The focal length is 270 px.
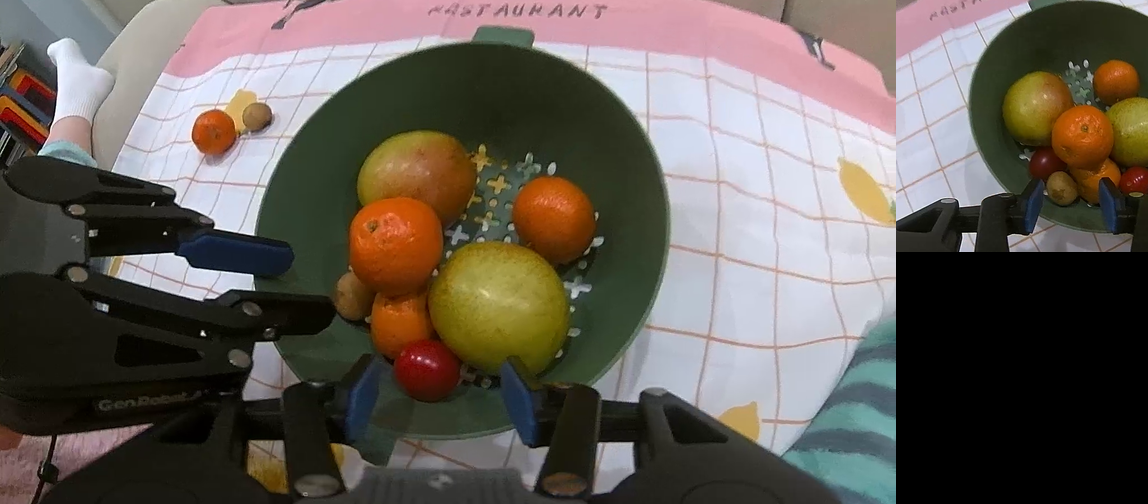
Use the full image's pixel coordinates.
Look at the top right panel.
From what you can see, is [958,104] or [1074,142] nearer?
[1074,142]

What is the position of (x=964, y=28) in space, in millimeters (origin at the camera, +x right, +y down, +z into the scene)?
(-78, -125, 324)

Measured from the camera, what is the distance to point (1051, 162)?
21.6cm

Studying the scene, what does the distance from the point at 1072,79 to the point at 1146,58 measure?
0.082 meters

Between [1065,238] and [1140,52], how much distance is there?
189mm

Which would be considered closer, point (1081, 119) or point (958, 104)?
point (1081, 119)

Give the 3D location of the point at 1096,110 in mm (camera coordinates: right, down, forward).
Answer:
(53, -11, 185)

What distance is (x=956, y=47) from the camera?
30.9cm

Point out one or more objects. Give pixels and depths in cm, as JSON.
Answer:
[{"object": "checked pink-edged cloth", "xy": [902, 104], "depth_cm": 28.7}, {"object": "small brown round fruit", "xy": [1062, 188], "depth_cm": 20.2}]

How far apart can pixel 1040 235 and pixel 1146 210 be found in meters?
0.151

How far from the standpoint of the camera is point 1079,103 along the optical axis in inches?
10.52

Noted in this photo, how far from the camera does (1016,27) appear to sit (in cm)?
21.4

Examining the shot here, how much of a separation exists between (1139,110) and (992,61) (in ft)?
0.411

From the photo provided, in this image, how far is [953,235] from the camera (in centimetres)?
8.7

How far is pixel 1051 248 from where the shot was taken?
0.212 m

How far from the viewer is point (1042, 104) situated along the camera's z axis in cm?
20.8

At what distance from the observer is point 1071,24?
23.4 cm

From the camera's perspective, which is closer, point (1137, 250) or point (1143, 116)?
point (1137, 250)
